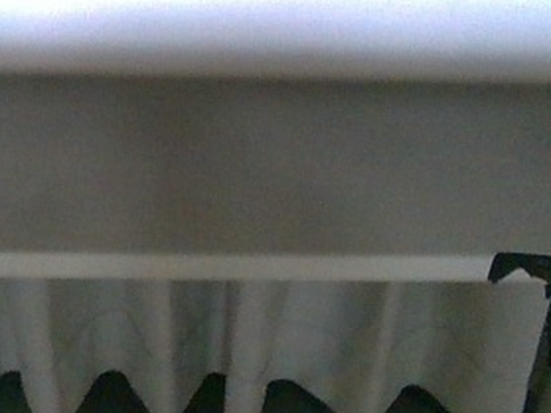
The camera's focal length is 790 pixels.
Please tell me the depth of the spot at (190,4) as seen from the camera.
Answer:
0.200 m
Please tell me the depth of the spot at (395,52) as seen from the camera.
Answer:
0.214 m
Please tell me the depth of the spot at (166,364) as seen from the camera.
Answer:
0.856 m
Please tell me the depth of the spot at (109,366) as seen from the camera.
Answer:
0.866 m
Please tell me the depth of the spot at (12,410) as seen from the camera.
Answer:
0.878 m
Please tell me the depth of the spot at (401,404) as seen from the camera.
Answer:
0.955 m
